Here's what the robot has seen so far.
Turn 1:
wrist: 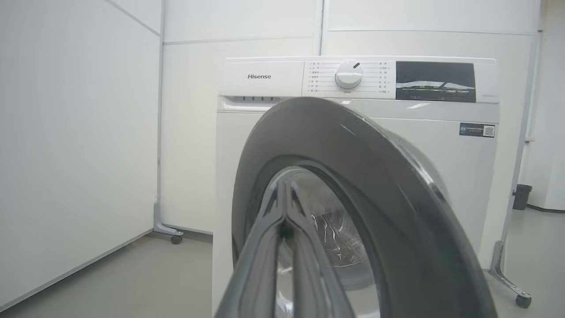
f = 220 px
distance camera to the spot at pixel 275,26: 107.8 centimetres
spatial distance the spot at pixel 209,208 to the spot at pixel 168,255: 30.6 centimetres
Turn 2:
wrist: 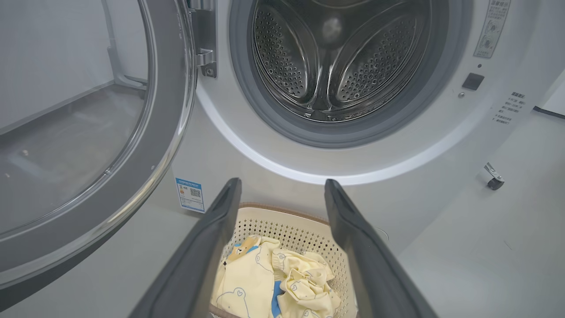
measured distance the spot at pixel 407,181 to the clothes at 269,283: 33.3 centimetres
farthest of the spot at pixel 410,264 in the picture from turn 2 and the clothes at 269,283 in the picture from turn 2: the spot at pixel 410,264 in the picture from turn 2
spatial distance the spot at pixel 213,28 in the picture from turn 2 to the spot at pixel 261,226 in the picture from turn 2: 41.4 centimetres
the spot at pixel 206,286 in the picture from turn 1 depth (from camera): 91.7 centimetres
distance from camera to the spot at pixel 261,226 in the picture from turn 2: 51.6 centimetres
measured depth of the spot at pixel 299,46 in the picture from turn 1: 106.5 centimetres
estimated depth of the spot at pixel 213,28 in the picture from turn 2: 32.4 centimetres
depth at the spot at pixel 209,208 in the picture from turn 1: 123.9 centimetres
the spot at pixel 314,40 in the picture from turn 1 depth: 102.9 centimetres
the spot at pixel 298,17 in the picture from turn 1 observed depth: 105.3 centimetres
